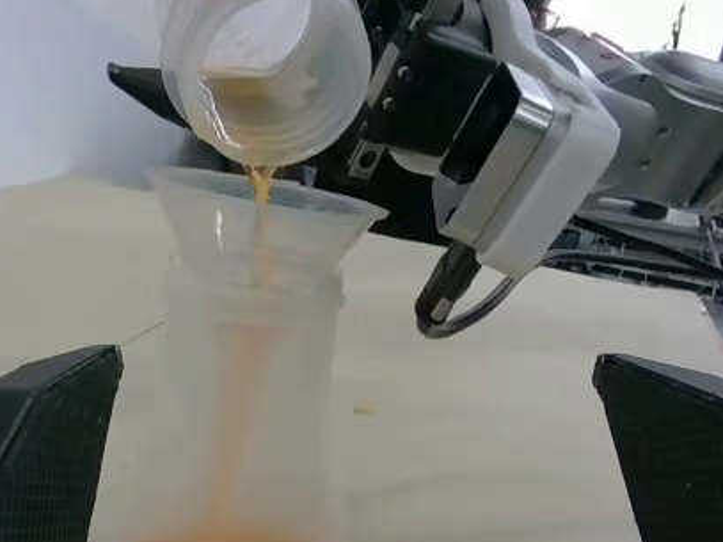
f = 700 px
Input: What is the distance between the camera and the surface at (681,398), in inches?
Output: 3.2 in
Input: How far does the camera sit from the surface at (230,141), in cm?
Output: 17.7 cm
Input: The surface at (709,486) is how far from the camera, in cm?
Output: 7.4 cm
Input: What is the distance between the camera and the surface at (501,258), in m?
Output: 0.178 m
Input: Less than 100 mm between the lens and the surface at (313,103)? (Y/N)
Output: N
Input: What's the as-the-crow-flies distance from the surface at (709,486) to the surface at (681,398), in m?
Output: 0.011 m
